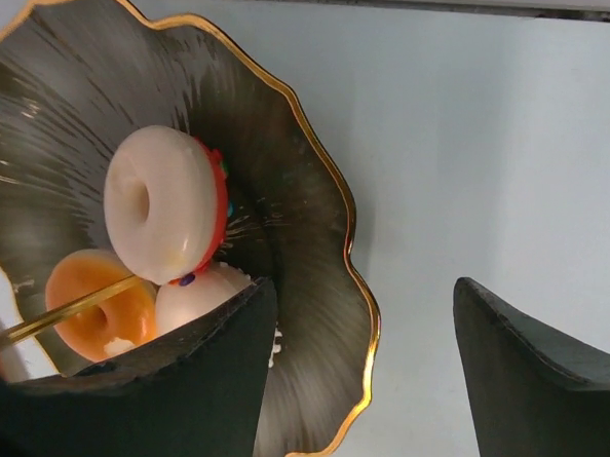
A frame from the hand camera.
Operator: If the image were flipped top to bottom before planning, on which side, left or right, would the orange treat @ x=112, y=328 appear?
Robot: Left.
Operator: Sharing only one half of the picture, right or left, which half would mostly show the orange treat?
Robot: Left.
